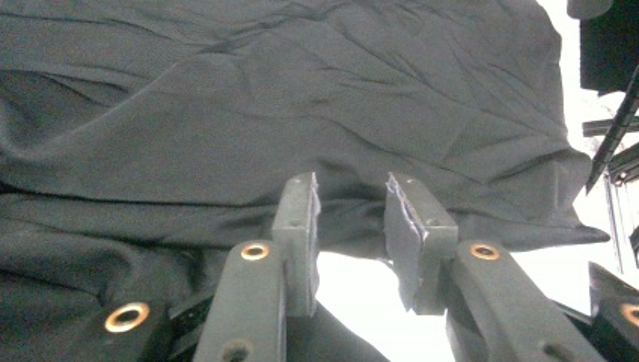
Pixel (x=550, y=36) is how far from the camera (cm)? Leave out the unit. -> 25.1
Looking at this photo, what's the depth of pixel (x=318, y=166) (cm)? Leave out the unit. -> 18.1
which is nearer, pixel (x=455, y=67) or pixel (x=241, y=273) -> pixel (x=241, y=273)
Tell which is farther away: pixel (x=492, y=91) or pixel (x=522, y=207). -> pixel (x=492, y=91)
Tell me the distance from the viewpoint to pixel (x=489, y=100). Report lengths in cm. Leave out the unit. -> 22.2
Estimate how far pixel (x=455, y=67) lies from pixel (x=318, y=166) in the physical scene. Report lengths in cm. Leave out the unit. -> 13.3
